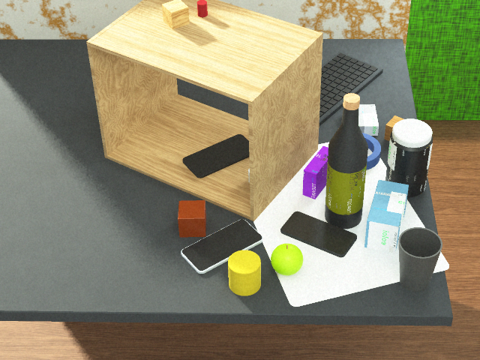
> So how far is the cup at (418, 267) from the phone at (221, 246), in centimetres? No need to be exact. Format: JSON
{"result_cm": 39}
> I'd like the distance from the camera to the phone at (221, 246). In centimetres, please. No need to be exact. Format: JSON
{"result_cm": 180}
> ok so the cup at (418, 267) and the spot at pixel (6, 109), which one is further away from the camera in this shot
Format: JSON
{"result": "spot at pixel (6, 109)"}
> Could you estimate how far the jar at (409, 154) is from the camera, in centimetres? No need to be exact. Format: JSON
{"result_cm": 182}
